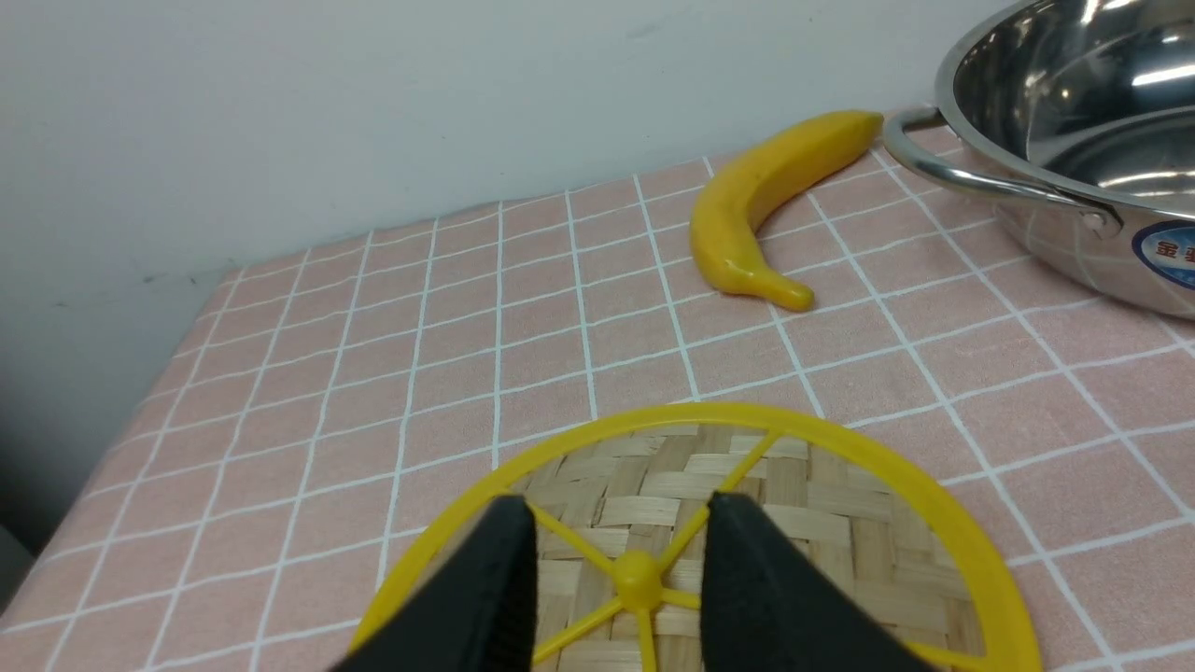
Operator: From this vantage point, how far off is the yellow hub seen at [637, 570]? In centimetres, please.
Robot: about 25.6 centimetres
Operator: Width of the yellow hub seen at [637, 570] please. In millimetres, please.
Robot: about 14 millimetres
